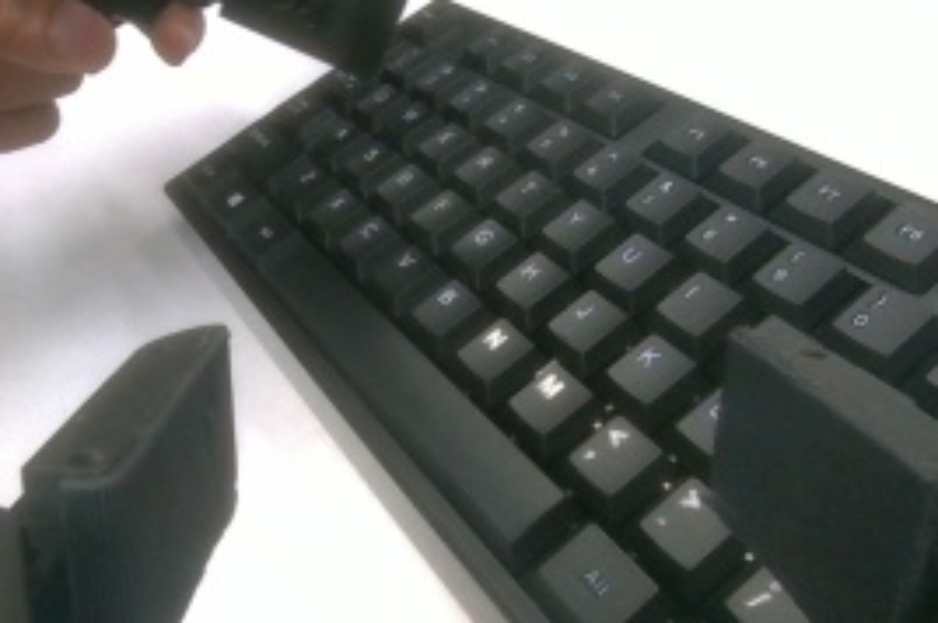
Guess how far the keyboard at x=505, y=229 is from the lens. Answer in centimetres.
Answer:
Estimated at 19.5 centimetres.
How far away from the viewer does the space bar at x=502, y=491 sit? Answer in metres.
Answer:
Close to 0.152 metres.
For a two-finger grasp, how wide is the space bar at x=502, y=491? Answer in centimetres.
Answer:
Approximately 1.8 centimetres.
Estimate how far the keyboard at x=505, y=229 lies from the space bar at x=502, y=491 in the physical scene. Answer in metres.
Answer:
Close to 0.072 metres.
